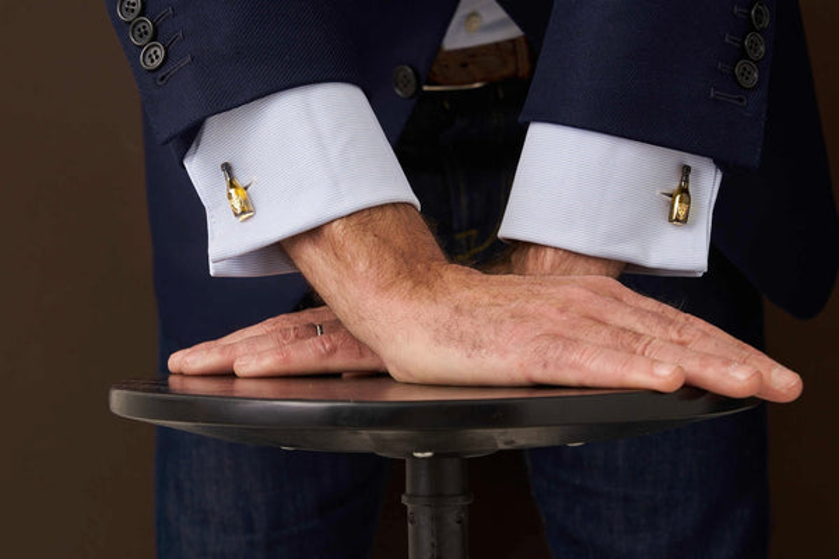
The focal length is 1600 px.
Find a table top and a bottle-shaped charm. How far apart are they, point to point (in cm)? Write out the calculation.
Table top: pixel (407, 414), depth ≈ 64.6 cm
Bottle-shaped charm: pixel (681, 199), depth ≈ 87.5 cm
Gap in the image plane ≈ 17.8 cm
Depth gap = 87.5 − 64.6 = 22.9 cm
Distance = √(gap in the image plane² + depth gap²) = √(17.8² + 22.9²) = 29.0 cm
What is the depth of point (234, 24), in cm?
85.4
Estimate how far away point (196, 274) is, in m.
1.073
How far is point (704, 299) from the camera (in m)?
1.053
